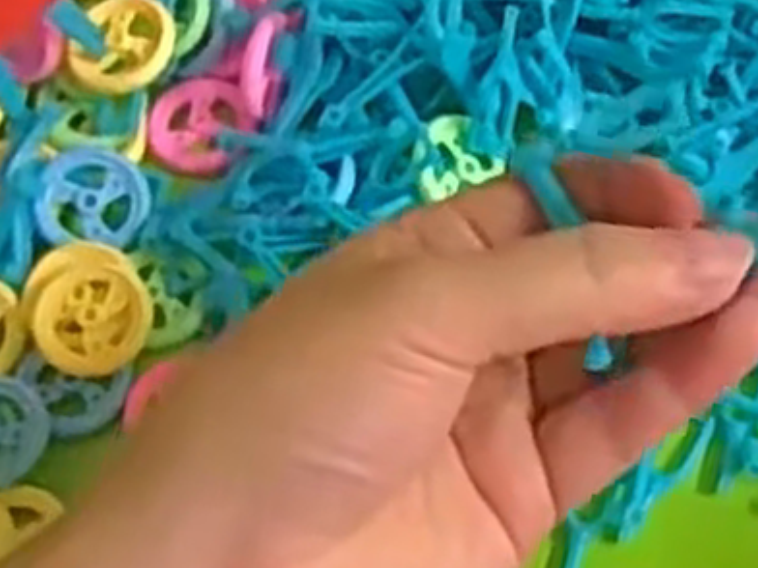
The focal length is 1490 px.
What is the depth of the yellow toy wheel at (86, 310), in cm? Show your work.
Opposite edges: (86, 242), (86, 379)
True span ≈ 3.5 cm
Span in pixels = 379 - 242 = 137 px
Depth = focal length · true span / span in pixels = 1490 · 3.5 / 137 = 38.1 cm
